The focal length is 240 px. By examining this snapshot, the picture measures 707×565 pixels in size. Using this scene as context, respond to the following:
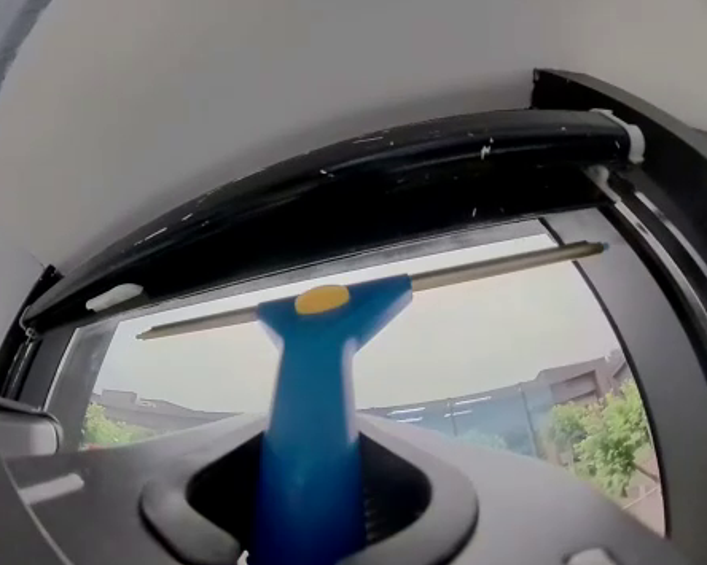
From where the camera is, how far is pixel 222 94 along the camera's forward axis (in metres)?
0.174

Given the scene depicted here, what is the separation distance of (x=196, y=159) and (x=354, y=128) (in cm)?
17.3

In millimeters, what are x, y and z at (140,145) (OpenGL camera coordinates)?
(-228, 159, -187)

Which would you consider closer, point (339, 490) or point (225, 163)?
point (339, 490)

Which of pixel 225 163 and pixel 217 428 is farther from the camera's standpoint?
pixel 225 163

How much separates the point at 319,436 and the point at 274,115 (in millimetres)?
258

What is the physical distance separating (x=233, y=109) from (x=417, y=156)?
0.191 m

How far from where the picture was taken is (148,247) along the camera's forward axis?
136 mm

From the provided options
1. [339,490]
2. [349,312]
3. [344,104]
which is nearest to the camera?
[339,490]

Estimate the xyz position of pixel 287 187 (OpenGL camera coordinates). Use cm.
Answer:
(-3.5, 5.3, -12.4)

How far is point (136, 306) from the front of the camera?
0.490ft

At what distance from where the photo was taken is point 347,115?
0.689ft

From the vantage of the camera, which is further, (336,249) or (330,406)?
(336,249)

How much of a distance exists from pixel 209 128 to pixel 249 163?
5.6 centimetres

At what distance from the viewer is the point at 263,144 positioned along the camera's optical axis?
0.721 ft

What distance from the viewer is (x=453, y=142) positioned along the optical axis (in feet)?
0.378

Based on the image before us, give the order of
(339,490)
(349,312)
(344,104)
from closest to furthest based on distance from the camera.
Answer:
1. (339,490)
2. (349,312)
3. (344,104)

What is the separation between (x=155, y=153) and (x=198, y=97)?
85mm

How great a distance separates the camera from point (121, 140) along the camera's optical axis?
175 millimetres

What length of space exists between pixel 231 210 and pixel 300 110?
14.4 cm

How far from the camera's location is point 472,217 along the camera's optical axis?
127mm

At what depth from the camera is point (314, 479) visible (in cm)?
6.3

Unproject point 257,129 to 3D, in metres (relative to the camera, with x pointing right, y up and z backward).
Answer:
(-0.092, 0.155, -0.208)
